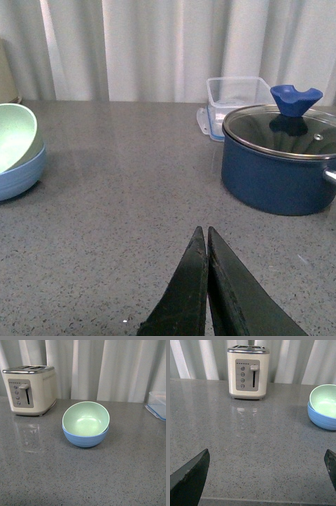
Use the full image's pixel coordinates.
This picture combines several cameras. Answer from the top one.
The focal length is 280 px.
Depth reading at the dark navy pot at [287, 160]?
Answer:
Around 30.3 cm.
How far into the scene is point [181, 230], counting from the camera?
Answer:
Around 33.1 cm.
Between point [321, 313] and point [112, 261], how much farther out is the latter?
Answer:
About 5.4 cm.
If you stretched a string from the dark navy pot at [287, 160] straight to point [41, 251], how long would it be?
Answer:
It's about 28.7 cm.
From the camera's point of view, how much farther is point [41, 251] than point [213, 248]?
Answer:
Approximately 22.0 cm.
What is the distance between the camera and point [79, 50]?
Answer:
The camera is 70.0 cm from point [79, 50].
